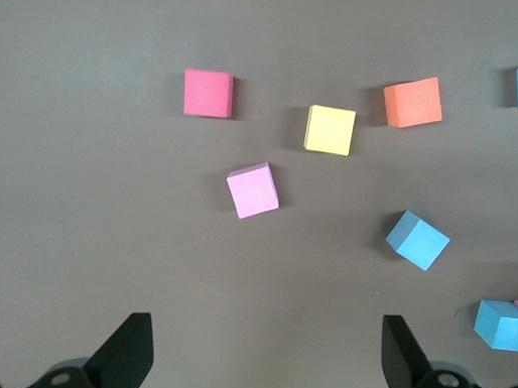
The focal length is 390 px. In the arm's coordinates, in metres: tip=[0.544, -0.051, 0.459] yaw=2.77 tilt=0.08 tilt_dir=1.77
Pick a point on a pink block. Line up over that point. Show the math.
Pink block: at (251, 184)
Spot straight below the gripper: (271, 188)
Error right in the image: about -0.029 m
Error up in the image: about 0.007 m
Image right, in the arm's axes = (cos(yaw), sin(yaw)) = (cos(2.77), sin(2.77)) = (-0.932, 0.363)
Image up, in the arm's axes = (-sin(yaw), cos(yaw)) = (-0.363, -0.932)
Move = error right * image right + error up * image up = -0.029 * (-0.932, 0.363) + 0.007 * (-0.363, -0.932) = (0.024, -0.017) m
Goal = tip + move = (0.544, -0.051) + (0.024, -0.017) = (0.568, -0.068) m
Distance to move = sqrt(0.024^2 + (-0.017)^2) = 0.029 m
Lined up to begin with (within 0.02 m)? 0.029 >= 0.02, so no
